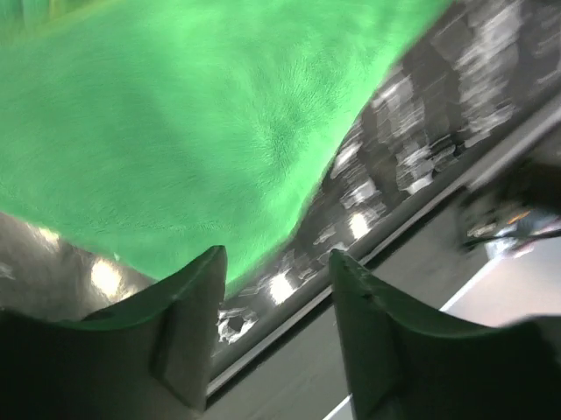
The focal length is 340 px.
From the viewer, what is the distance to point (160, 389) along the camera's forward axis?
6.9cm

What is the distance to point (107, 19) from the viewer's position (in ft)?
0.60

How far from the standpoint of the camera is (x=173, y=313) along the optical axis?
78 millimetres

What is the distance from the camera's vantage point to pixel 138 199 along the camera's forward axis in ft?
0.71

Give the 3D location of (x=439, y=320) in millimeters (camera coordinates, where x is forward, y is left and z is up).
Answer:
(74, -35, -24)

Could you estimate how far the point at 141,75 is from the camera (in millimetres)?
198

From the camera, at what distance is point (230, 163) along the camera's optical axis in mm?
237

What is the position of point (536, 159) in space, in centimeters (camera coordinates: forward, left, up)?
(39.7, -29.9, 6.3)

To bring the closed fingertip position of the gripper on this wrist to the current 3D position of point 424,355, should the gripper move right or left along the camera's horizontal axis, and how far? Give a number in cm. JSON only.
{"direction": "right", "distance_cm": 2.3}

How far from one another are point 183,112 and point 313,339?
0.23 meters

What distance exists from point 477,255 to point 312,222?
0.25 metres

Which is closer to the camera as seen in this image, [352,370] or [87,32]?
[352,370]

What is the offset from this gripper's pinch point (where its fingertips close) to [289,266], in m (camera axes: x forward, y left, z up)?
(0.138, -0.009, -0.025)

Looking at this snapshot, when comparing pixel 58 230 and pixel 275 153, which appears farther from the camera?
pixel 275 153

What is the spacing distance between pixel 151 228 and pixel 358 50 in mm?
200

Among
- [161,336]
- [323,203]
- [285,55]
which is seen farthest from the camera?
[323,203]

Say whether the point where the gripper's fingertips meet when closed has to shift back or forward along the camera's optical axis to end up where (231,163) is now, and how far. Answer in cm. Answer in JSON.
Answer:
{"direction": "forward", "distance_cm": 8.8}

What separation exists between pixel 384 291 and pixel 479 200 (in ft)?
1.10

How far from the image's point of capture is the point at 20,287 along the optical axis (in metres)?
0.20

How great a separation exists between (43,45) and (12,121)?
43 millimetres

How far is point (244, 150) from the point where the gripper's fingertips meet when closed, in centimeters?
11.2

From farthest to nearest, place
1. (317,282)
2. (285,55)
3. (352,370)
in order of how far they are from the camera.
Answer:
(317,282), (285,55), (352,370)

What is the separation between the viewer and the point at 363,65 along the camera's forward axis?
26.3 centimetres

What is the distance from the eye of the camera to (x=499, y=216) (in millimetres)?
393

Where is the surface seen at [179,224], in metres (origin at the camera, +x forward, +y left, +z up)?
(0.233, 0.070, -0.008)

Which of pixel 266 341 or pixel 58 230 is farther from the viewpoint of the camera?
pixel 266 341

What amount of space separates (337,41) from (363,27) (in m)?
0.03
